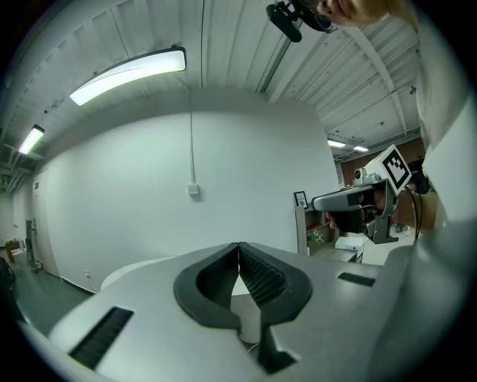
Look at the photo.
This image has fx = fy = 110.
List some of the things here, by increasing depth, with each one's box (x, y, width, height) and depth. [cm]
- white wall socket box: [188, 184, 12, 11]; 91.0 cm
- gray shelf cabinet: [295, 204, 43, 52]; 115.0 cm
- framed picture: [294, 191, 14, 17]; 115.7 cm

